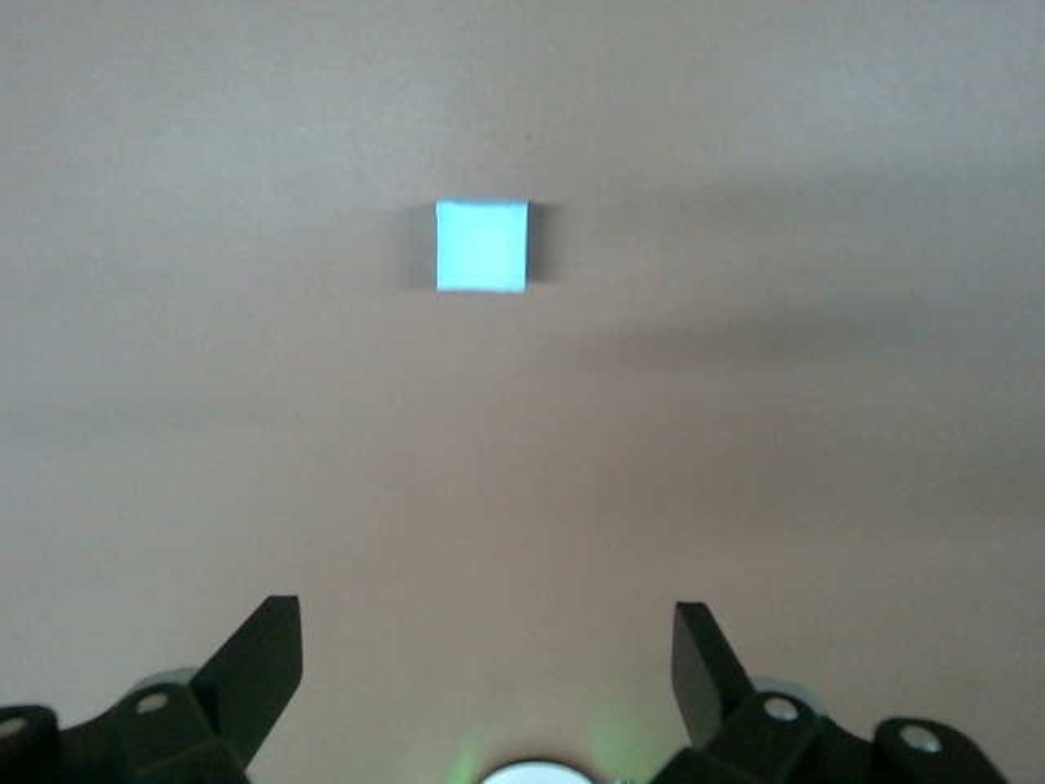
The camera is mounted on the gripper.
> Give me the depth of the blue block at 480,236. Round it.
43 cm
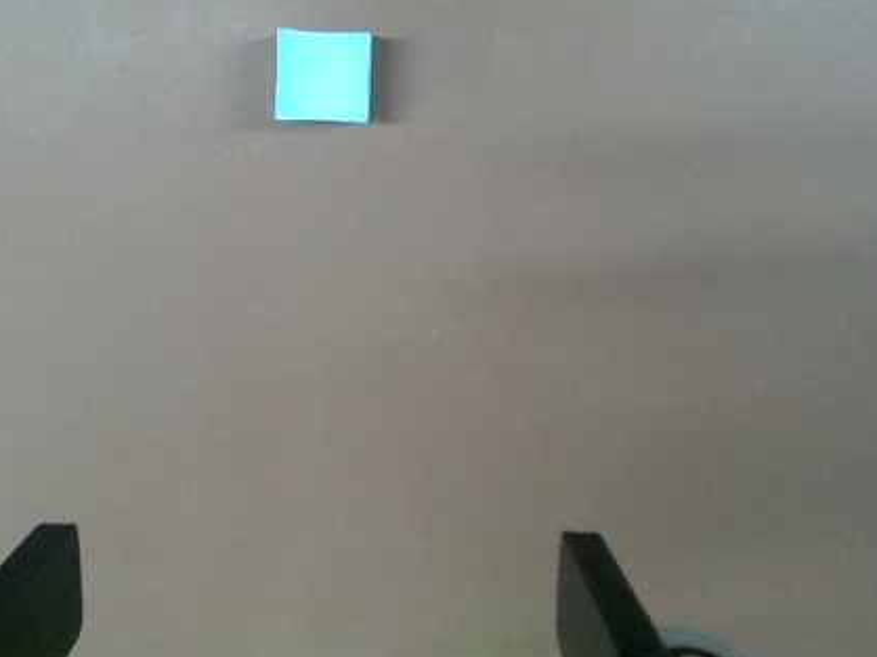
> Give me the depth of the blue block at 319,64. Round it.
53 cm
